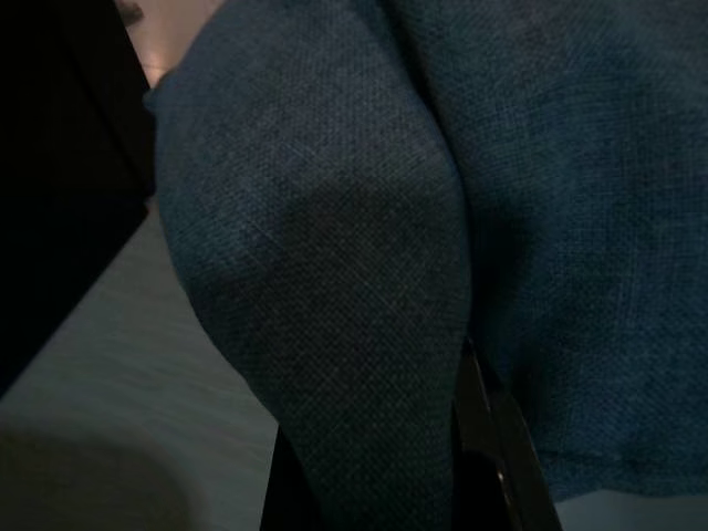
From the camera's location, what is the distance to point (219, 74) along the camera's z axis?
0.07 m

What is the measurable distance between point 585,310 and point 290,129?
58 millimetres

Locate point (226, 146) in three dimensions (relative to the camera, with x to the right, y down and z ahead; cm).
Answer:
(-2.0, -1.8, 6.8)

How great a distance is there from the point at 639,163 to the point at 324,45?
5.3 centimetres

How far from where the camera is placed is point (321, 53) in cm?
7.1

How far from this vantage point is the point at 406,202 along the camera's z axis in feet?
0.21

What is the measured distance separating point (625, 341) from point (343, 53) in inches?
2.64

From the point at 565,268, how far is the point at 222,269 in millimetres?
57

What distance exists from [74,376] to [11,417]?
0.407 ft

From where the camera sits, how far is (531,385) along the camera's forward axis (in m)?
0.09

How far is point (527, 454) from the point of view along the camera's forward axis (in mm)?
63

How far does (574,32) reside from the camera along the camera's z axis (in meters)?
0.07

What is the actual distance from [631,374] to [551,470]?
0.03 m

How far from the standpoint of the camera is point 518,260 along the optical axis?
0.266 ft

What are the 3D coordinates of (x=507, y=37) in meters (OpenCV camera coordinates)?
(0.023, -0.035, 0.070)

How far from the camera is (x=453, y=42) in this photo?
2.80 inches

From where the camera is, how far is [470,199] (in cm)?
7.9

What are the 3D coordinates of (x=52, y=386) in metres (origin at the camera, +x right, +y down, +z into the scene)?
(-0.566, 0.226, 0.828)
